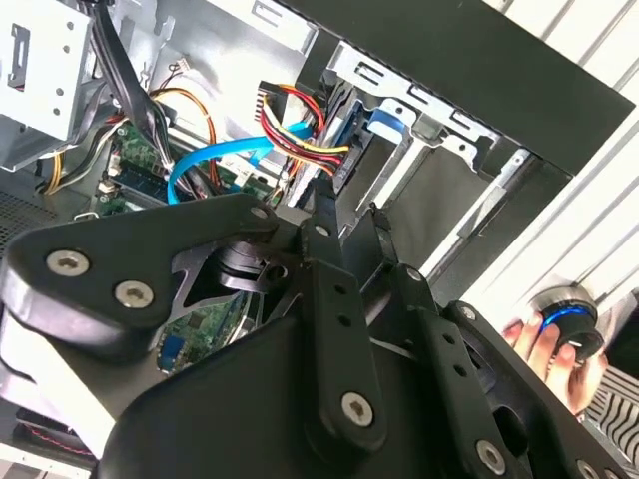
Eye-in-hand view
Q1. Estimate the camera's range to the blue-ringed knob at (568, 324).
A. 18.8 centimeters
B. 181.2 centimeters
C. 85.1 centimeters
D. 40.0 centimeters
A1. D

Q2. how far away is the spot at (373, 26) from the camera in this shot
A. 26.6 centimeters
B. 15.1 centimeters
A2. B

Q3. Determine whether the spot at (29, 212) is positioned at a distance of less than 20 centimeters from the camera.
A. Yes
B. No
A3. B

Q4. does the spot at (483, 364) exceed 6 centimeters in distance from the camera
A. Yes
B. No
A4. A

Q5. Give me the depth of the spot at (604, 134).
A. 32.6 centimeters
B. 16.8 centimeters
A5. B

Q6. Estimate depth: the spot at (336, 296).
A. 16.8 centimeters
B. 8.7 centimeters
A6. B

